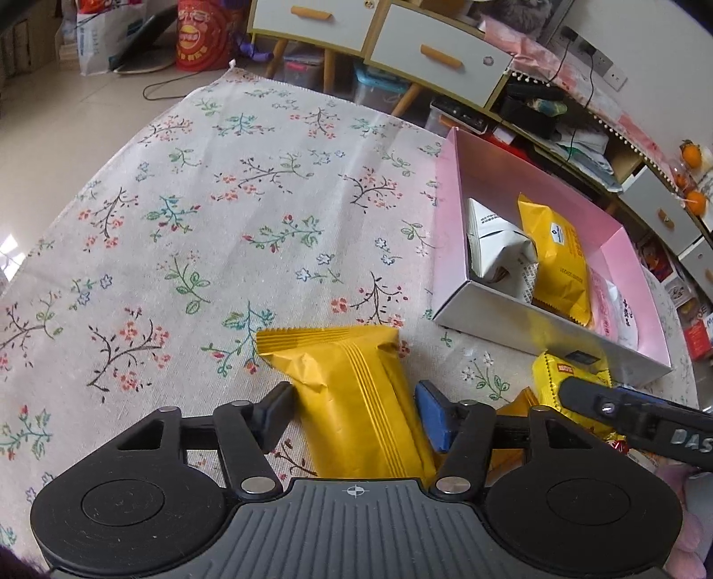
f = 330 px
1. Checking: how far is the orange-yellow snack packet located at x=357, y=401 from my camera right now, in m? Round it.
0.12 m
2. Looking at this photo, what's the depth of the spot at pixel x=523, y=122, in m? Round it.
0.77 m
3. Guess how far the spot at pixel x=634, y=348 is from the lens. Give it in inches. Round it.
9 in
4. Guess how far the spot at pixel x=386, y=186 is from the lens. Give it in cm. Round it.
26 cm
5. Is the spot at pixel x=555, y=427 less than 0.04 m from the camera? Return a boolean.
false
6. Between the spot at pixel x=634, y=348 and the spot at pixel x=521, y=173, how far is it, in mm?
204 mm
